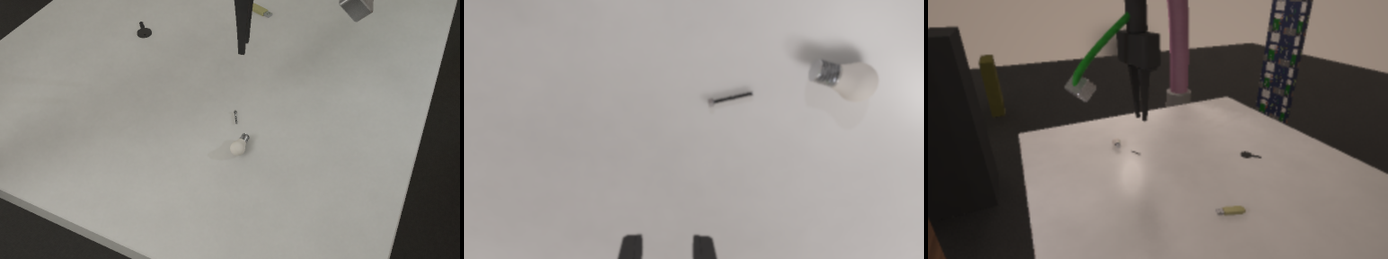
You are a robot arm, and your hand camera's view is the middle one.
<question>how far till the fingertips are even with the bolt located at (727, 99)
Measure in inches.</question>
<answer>approximately 3.9 inches</answer>
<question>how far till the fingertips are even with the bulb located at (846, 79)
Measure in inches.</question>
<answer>approximately 3.4 inches</answer>
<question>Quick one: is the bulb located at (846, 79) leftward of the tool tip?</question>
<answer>no</answer>
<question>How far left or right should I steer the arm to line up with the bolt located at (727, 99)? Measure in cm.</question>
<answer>3.3 centimeters to the right</answer>
